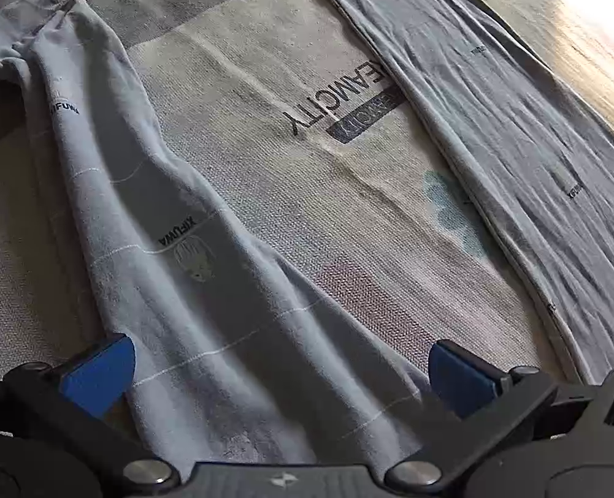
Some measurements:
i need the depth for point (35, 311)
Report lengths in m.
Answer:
Approx. 0.170 meters
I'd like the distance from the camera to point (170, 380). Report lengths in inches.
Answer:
Approx. 6.5 inches
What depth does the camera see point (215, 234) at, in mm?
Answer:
Approx. 184 millimeters
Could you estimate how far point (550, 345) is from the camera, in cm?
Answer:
Approx. 20.1 centimeters
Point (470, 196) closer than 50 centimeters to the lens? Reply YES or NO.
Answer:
YES
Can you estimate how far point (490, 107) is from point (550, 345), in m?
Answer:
Approx. 0.152 meters
